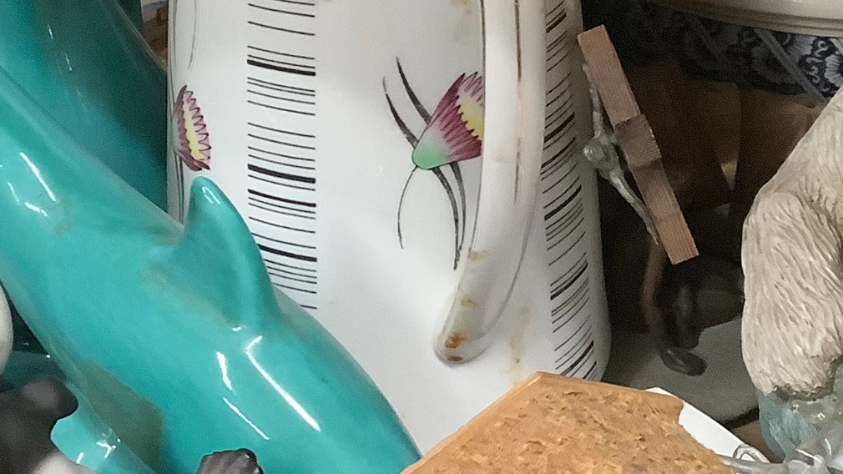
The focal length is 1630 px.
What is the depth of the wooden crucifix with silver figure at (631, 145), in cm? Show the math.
Opposite edges: (588, 29), (686, 261)
True size ≈ 8.1 cm
Size in the image = √((686 - 588)² + (261 - 29)²) = 252 px
Depth = focal length · true size / size in the image = 1630 · 8.1 / 252 = 52.4 cm
